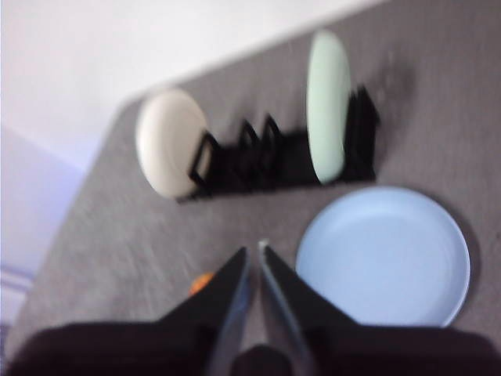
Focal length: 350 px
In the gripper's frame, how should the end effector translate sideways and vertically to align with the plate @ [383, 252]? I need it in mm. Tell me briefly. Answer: Go 159 millimeters right and 164 millimeters down.
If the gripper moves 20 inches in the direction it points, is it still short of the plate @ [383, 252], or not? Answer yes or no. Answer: no
